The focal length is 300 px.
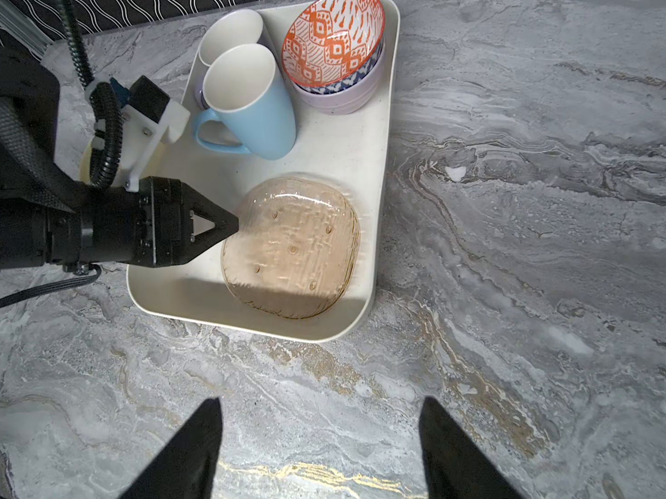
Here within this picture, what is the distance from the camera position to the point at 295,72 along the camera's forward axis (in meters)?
0.35

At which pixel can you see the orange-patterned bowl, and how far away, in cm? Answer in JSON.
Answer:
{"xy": [332, 35], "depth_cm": 36.5}

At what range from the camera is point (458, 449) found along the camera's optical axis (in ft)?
0.24

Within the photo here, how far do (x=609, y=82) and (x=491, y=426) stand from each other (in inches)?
13.81

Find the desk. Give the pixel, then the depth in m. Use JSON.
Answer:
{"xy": [557, 307], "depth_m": 0.284}

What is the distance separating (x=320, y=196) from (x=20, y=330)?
0.46m

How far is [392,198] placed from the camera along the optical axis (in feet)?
1.14

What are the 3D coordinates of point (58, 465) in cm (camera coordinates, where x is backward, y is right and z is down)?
(-34.1, -31.8, 23.5)

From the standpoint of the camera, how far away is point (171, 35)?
1.733 feet

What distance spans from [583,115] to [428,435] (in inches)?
14.95

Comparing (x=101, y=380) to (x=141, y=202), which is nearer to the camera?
(x=141, y=202)

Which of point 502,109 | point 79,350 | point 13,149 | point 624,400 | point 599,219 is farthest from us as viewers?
point 79,350

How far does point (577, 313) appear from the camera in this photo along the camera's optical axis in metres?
0.28

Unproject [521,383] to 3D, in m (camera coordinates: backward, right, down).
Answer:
(-0.274, 0.161, 0.108)

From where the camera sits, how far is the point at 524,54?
1.192 feet

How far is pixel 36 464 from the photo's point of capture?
0.35m

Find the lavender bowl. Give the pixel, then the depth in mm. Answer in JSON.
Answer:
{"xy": [346, 101], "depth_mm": 334}

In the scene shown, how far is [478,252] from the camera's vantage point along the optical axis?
0.31 m

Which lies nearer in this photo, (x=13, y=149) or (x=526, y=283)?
(x=13, y=149)

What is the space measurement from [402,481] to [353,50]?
42.5 centimetres
